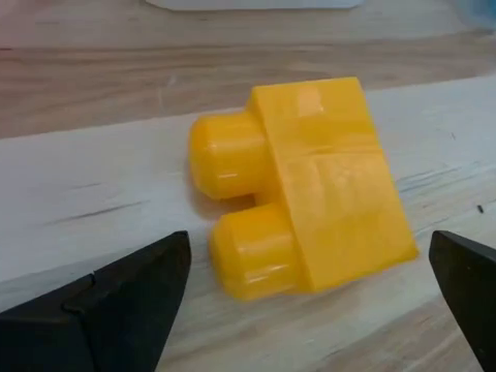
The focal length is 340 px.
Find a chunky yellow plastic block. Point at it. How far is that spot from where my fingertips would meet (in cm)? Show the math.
Where the fingertips would meet: pixel (316, 247), depth ≈ 11.0 cm
Chunky yellow plastic block: pixel (290, 151), depth ≈ 10.2 cm
Forward = object depth − fingertip depth = 10.2 − 11.0 = -0.8 cm
Right of the fingertips ≈ -0.8 cm
Down from the fingertips ≈ -3.1 cm
Distance = √(forward² + right² + down²) = √((-0.8)² + (-0.8)² + (-3.1)²) = 3.3 cm
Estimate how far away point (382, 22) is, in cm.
17.3
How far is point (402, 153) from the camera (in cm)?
15.4
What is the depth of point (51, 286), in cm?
9.8
